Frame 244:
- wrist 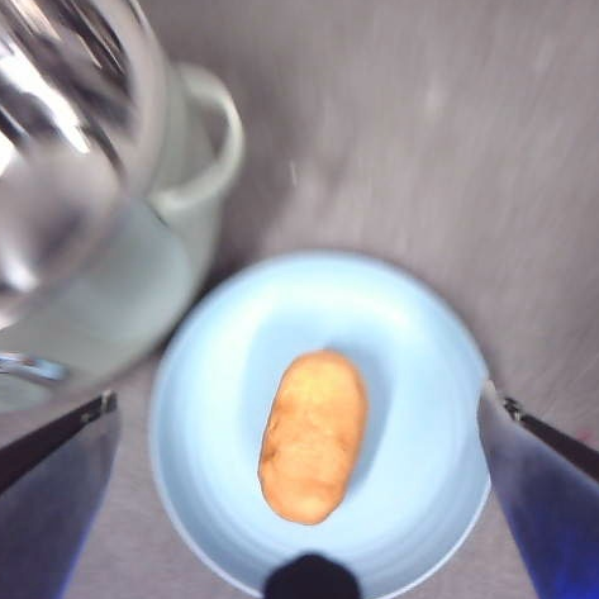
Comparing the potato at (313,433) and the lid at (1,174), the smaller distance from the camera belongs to the potato.
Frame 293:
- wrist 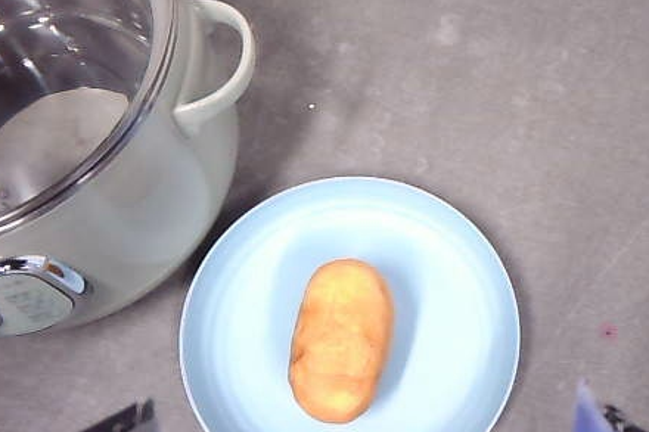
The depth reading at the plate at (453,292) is 42cm.
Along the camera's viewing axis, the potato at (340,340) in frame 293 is 36cm out.
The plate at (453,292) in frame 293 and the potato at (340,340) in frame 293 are 9cm apart.
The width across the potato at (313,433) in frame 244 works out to 5cm.
